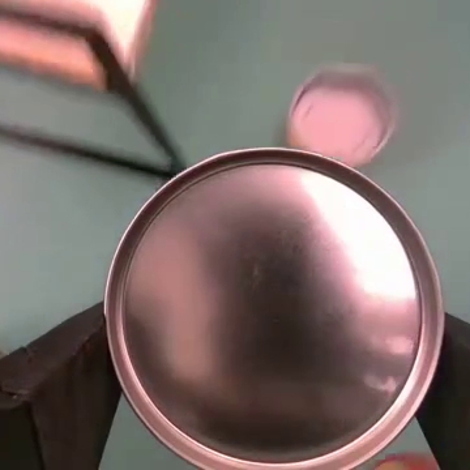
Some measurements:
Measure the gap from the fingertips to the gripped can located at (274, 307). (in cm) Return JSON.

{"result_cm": 2.7}

